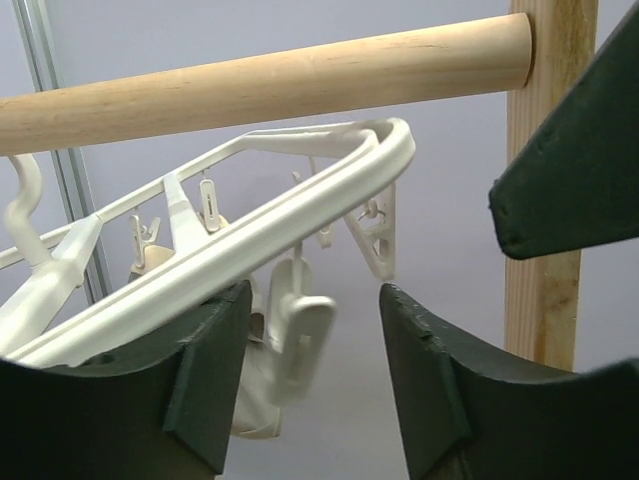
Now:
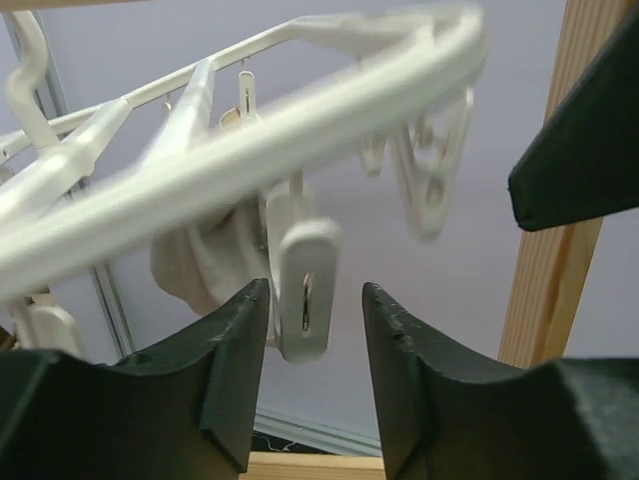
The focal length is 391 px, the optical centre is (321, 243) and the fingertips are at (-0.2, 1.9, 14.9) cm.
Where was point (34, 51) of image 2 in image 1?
[30, 186]
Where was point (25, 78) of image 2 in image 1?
[25, 203]
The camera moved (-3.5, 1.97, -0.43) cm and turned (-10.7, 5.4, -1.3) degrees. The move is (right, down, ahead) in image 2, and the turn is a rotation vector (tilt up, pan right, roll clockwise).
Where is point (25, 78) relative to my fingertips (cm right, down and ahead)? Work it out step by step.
In image 1: (25, 203)
Lens distortion: small
Without the rotation = (25, 203) rotated by (10.7, -5.4, 1.3) degrees = (-50, 112)
Parallax in x = -50 - 25 = -75 px
Pixels from centre = -50 - 321 = -371 px
Depth = (focal length * move right - pixels from centre * move ahead) / parallax = (391 * (-3.5) - (-371) * (-0.43)) / (-75) = (-1368.5 - 159.53) / (-75) = -1528.03 / (-75) = 20.4 cm
Right of the camera ≈ -15.7 cm
Down from the camera ≈ -8.7 cm
Offset = (right, down, depth) - fingertips = (-15.7, -8.7, 20.4) - (-0.2, 1.9, 14.9) = (-15.5, -10.6, 5.5) cm
Is that point where the fingertips would close? no
